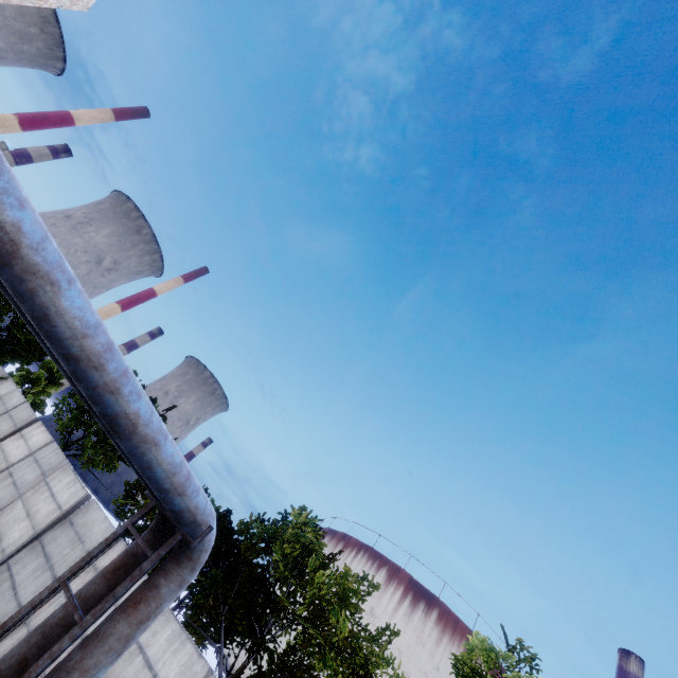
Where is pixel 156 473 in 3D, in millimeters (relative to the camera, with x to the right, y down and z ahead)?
(-2609, 1913, 4840)

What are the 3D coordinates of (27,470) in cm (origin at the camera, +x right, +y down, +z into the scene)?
(-1419, 600, 1541)

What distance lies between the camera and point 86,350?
151 inches

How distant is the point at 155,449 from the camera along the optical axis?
471 centimetres

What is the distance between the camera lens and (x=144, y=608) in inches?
205

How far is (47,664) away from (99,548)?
4.74 feet

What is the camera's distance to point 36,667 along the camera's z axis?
4.29 meters

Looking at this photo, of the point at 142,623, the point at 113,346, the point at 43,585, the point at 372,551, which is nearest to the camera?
the point at 113,346

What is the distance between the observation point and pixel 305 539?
10.9 metres

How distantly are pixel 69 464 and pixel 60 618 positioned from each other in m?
12.4

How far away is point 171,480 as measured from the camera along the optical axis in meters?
5.01

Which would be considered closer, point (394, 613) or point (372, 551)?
point (394, 613)

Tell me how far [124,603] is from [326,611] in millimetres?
8446

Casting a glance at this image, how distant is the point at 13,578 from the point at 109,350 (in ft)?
43.1

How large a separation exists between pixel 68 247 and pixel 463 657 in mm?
99327

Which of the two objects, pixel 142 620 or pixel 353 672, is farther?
pixel 353 672

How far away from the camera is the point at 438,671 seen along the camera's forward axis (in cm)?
5562

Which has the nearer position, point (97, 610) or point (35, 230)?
point (35, 230)

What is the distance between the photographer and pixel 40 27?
224 ft

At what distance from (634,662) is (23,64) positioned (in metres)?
154

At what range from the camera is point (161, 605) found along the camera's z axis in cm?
533

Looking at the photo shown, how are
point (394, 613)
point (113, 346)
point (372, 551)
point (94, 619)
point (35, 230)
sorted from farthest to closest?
point (372, 551)
point (394, 613)
point (94, 619)
point (113, 346)
point (35, 230)

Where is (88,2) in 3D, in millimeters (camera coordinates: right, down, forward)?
(-8869, -11906, 12000)
